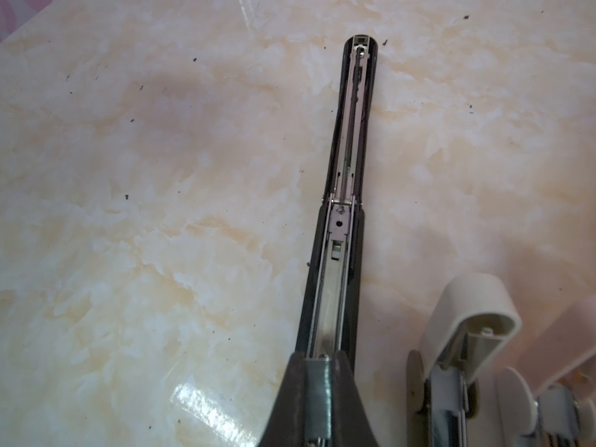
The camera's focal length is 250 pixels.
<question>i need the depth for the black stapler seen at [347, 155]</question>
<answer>16.6 cm</answer>
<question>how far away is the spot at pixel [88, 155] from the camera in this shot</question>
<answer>23.9 cm</answer>
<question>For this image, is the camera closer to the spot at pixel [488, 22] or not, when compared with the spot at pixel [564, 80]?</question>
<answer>No</answer>
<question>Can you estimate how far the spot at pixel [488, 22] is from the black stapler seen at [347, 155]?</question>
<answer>20.5 cm</answer>
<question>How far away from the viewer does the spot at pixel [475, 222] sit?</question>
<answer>16.0 cm</answer>
